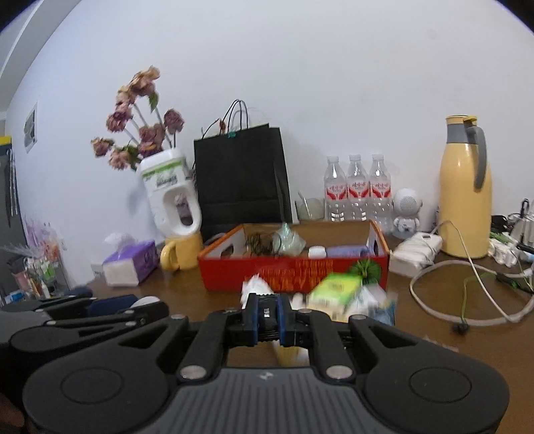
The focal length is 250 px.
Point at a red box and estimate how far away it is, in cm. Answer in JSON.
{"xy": [225, 262], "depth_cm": 42.7}
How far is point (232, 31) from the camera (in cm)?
59.8
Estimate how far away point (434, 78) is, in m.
0.47
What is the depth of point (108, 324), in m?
0.12
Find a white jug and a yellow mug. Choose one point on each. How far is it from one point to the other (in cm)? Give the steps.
White jug: pixel (162, 171), depth ≈ 51.9 cm
Yellow mug: pixel (180, 252), depth ≈ 56.9 cm
Gap in the image plane ≈ 19.1 cm
Depth gap = 56.9 − 51.9 = 5.0 cm
Total distance = √(gap in the image plane² + depth gap²) = √(19.1² + 5.0²) = 19.7 cm
